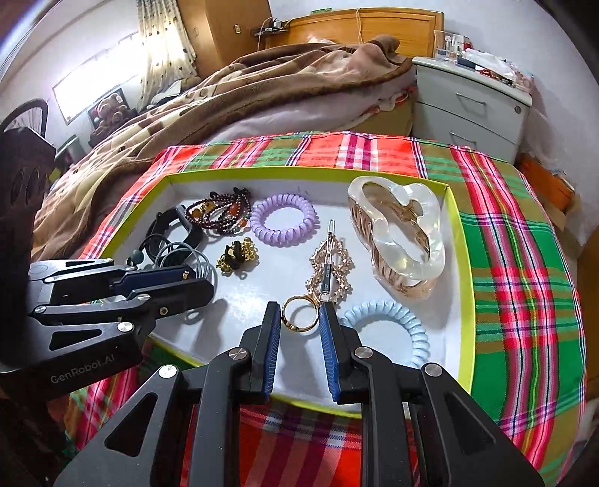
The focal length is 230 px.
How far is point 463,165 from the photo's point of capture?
0.635 feet

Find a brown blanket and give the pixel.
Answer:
(243, 86)

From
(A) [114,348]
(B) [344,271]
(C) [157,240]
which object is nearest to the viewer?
(A) [114,348]

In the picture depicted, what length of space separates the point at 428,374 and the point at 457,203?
168mm

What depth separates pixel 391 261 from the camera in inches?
4.13

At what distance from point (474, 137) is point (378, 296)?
71.9 centimetres

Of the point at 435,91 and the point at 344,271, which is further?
the point at 435,91

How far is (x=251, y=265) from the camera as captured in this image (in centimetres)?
15.9

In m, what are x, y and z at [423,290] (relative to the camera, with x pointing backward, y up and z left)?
(-0.112, -0.021, -0.069)

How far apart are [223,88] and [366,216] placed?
0.984m

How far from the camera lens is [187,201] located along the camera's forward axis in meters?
0.228

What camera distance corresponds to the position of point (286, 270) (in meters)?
0.153

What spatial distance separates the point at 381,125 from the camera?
0.611 metres

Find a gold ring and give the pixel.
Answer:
(299, 314)

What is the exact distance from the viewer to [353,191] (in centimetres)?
14.3

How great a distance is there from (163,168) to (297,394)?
34.3cm

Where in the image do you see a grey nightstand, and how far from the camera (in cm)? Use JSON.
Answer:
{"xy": [471, 108], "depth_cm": 43.5}

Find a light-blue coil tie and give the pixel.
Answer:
(410, 327)

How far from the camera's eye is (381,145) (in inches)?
8.89

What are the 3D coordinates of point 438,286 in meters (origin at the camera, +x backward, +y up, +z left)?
(-0.125, -0.021, -0.088)
